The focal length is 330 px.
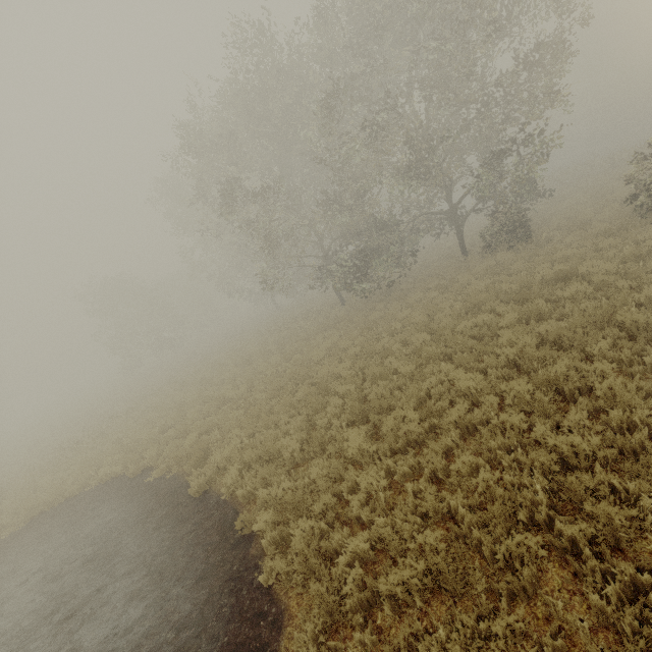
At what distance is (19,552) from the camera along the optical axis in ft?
34.1

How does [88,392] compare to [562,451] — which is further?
[88,392]

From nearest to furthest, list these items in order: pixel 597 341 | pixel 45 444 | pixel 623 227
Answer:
pixel 597 341, pixel 623 227, pixel 45 444

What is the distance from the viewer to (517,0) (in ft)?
44.2

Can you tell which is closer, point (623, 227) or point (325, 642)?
point (325, 642)

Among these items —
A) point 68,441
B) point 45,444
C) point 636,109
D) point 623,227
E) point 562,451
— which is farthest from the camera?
point 636,109

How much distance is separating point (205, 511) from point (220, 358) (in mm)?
19167

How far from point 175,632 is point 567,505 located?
6.29 m

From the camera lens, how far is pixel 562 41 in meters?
14.7

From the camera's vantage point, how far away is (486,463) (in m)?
5.54

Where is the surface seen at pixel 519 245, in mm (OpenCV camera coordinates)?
(9780, -4103, 16516)

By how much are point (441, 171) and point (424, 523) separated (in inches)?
723

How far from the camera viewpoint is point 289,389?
12141 millimetres

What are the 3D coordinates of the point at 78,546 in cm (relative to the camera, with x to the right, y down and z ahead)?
(-694, 619, 916)

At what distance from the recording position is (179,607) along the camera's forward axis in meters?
5.69

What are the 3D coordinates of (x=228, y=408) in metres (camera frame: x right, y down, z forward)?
(-4.00, 3.37, 13.41)

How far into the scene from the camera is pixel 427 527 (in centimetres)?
496

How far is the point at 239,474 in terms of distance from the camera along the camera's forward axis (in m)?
8.49

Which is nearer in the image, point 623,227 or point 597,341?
point 597,341

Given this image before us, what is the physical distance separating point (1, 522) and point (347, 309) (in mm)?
19039

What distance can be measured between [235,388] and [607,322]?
46.4 feet
